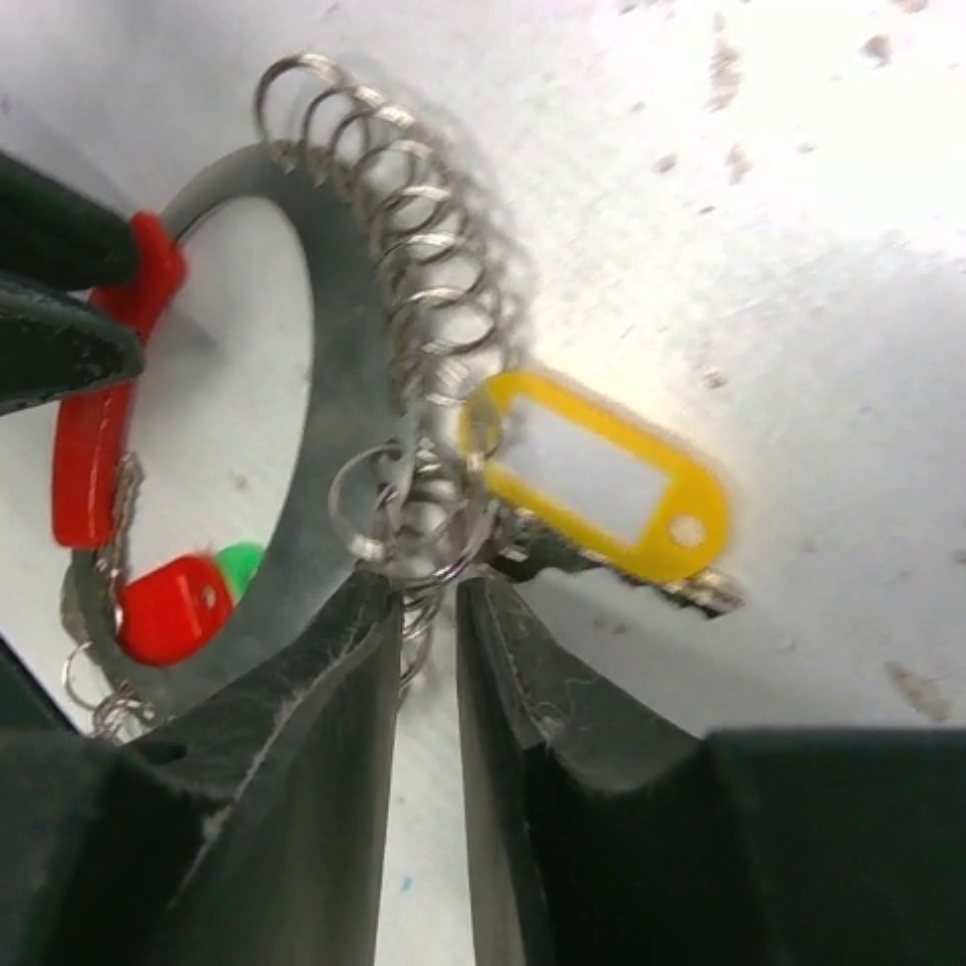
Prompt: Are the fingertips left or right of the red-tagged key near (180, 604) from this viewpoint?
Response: right

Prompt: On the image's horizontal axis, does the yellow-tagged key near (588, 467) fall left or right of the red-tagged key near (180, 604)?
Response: right

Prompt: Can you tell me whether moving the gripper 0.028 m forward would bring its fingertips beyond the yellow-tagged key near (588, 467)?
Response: yep

